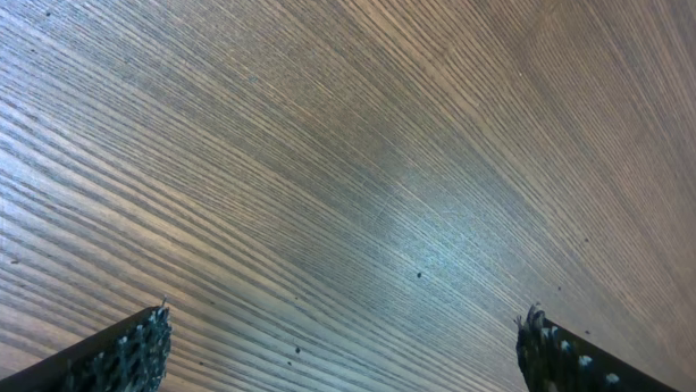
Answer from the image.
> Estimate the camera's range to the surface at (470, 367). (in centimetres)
29.3 centimetres
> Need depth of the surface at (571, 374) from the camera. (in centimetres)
7.4 centimetres
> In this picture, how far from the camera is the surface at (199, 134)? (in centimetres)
17.3 centimetres
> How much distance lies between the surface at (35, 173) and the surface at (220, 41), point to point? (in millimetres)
97 millimetres
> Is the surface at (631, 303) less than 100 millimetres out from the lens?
no
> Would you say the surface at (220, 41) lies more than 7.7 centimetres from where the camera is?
yes
